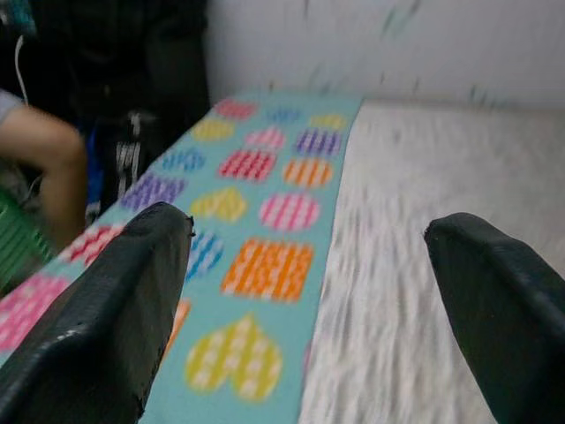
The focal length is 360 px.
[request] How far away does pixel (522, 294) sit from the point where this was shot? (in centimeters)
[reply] I'd say 6.4 cm.
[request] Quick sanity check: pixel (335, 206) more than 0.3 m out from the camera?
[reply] yes
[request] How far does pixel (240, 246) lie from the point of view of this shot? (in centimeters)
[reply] Approximately 66.6 cm.
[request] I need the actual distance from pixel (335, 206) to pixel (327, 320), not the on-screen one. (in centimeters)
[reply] I'd say 29.4 cm.
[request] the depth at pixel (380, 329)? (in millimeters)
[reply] Estimated at 510 mm.
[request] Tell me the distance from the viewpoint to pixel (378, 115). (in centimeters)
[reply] Somewhere near 118.0 cm.
